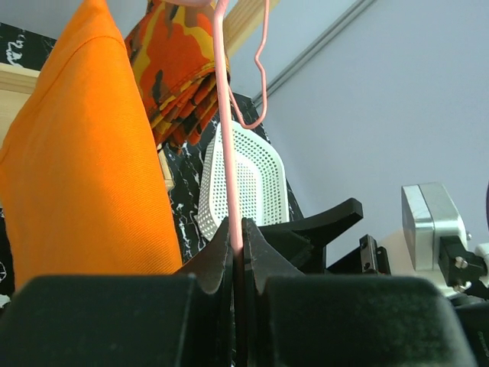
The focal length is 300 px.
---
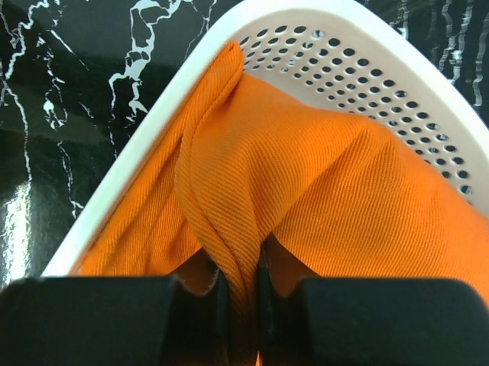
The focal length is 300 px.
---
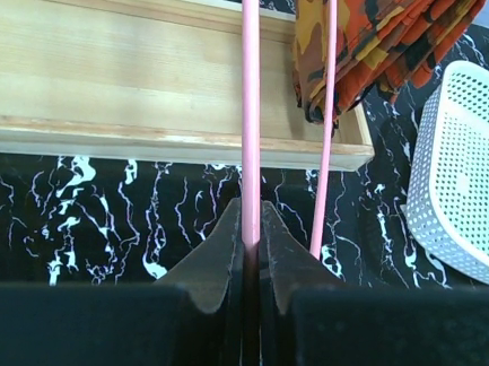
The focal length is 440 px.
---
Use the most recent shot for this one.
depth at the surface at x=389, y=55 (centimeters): 42
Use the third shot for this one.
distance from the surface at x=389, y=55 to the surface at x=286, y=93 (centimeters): 24
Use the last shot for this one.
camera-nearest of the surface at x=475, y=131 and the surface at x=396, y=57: surface at x=396, y=57
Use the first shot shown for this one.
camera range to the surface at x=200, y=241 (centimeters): 11
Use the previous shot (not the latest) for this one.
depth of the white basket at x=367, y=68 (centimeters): 19
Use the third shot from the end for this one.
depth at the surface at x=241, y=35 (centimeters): 43
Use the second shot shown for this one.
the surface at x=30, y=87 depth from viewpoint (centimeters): 20
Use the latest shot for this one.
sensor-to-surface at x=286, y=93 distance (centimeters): 64
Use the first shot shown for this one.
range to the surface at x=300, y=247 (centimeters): 26
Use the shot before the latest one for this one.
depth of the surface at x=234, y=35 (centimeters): 15
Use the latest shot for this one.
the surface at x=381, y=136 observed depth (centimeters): 68
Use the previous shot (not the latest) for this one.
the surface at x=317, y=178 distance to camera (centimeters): 14
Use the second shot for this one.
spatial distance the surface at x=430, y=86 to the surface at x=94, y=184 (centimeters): 23
